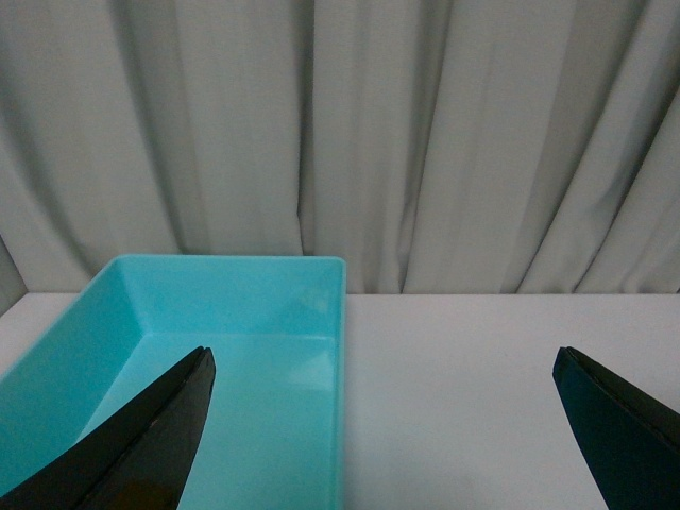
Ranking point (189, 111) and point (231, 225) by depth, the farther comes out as point (231, 225).
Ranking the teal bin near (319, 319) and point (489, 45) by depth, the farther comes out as the teal bin near (319, 319).
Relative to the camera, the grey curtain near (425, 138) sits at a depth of 17 inches.
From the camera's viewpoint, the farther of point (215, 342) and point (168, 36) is point (215, 342).
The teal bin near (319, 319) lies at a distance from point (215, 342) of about 5 inches.
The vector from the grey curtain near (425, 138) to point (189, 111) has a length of 9 inches.
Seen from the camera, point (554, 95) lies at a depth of 16 inches.
